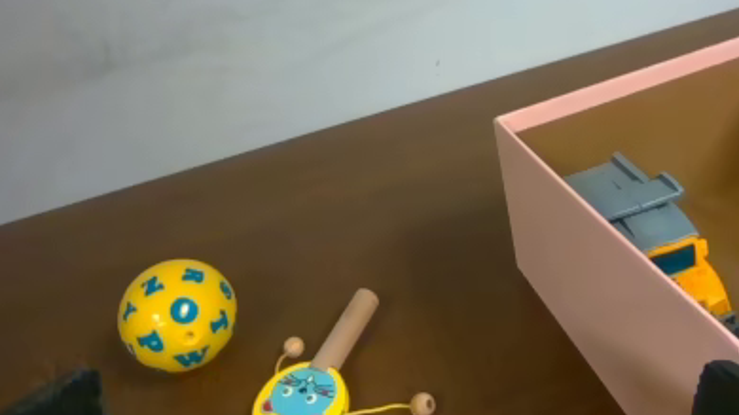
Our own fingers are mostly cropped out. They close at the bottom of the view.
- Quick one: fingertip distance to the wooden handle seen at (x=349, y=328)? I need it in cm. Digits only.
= 25.8
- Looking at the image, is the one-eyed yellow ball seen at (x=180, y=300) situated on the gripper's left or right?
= left
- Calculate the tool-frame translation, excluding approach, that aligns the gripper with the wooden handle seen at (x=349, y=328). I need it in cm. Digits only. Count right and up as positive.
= (-3.2, -15.5)
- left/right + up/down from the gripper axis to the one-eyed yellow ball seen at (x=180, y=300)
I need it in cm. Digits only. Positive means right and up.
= (-12.2, -13.2)
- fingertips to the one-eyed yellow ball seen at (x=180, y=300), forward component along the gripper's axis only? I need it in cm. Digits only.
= 19.8
